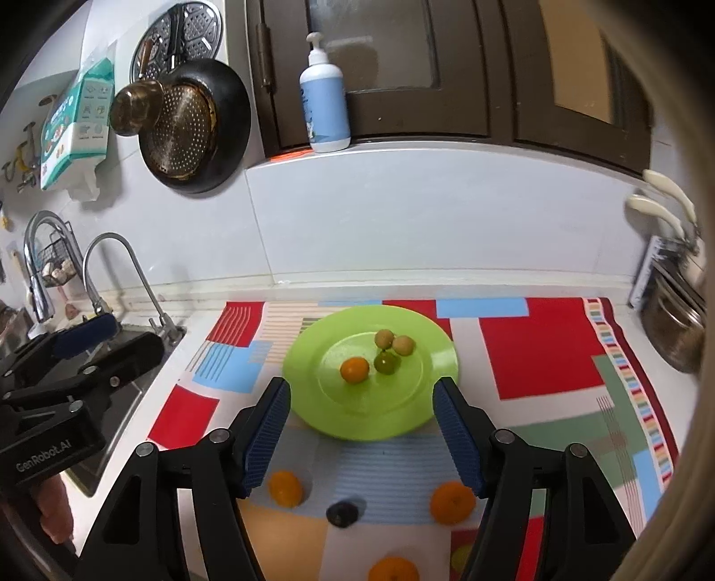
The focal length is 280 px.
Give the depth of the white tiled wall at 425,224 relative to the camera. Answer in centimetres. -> 37.9 centimetres
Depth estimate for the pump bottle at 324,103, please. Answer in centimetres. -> 29.0 centimetres
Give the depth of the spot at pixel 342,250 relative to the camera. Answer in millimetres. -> 421 millimetres
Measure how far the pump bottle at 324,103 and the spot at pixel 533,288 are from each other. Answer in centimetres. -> 42.6 centimetres
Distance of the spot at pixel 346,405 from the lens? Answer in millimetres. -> 306 millimetres
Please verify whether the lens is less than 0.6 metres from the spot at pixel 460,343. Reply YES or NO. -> YES
